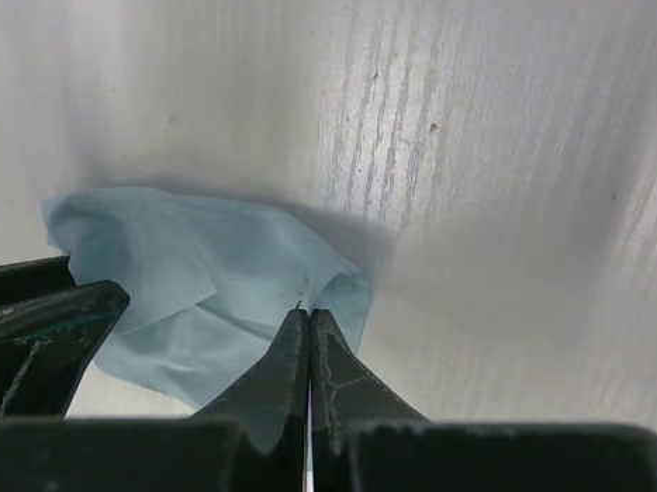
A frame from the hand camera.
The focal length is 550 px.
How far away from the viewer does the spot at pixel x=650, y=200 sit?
around 12.6 cm
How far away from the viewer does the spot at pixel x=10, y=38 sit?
around 19.8 cm
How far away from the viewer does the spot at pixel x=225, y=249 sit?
around 16.6 cm
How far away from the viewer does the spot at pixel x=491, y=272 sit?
around 14.6 cm
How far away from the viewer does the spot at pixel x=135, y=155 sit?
around 18.8 cm
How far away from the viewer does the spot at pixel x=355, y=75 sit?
around 14.7 cm
